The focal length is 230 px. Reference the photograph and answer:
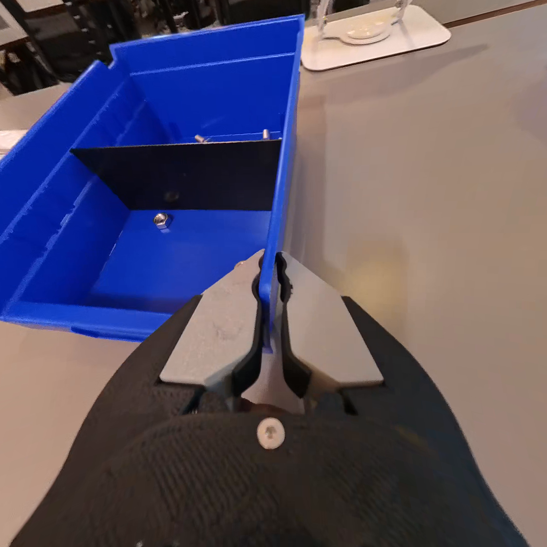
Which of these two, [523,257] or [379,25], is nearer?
[523,257]

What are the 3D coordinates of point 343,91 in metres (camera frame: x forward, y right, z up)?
(0.328, 0.100, 0.260)

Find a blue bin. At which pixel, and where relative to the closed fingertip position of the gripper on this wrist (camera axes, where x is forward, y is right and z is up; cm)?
[207, 89], offset (11.3, -7.6, 19.9)

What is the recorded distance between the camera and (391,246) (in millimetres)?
207

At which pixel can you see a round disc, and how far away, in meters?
(376,38), 0.369 meters

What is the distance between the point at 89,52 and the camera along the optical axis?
4.585ft

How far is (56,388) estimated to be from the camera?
191 mm

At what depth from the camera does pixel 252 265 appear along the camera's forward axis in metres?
0.12

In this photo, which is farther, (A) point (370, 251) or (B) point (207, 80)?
(B) point (207, 80)

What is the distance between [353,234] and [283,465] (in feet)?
0.67

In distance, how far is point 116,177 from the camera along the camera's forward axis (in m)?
0.22

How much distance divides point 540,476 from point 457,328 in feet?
0.28

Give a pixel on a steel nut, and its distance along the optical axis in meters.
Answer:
[161, 220], 0.245 meters

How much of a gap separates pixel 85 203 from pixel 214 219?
0.388ft

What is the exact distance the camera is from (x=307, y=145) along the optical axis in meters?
0.29

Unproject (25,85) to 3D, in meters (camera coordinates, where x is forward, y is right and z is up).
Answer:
(1.828, -1.975, 1.494)

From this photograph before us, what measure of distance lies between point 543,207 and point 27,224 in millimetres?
430

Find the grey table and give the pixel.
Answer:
(429, 207)

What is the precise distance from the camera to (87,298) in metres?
0.22

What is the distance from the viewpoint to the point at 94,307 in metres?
0.15

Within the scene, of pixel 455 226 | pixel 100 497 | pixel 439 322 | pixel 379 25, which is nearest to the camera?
pixel 100 497

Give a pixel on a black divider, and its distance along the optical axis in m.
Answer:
(192, 174), 0.209 m
